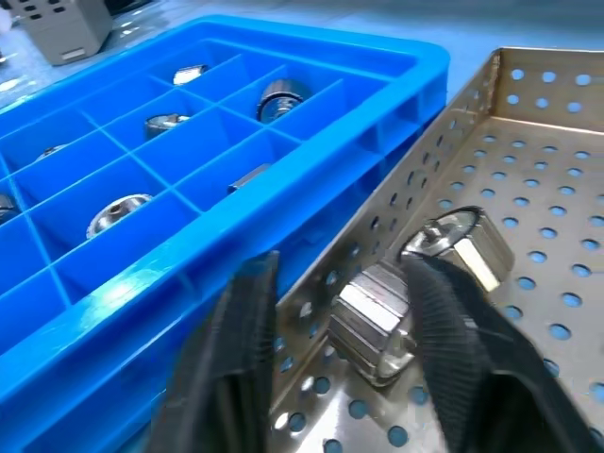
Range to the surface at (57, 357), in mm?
Looks like 90 mm.
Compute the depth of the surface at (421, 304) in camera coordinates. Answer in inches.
The surface at (421, 304) sits about 3.4 in away.
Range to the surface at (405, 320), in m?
It's roughly 0.109 m from the lens.
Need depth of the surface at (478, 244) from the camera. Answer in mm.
The camera is 123 mm from the surface at (478, 244).
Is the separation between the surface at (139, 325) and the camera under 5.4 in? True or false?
True
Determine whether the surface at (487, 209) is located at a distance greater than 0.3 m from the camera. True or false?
False
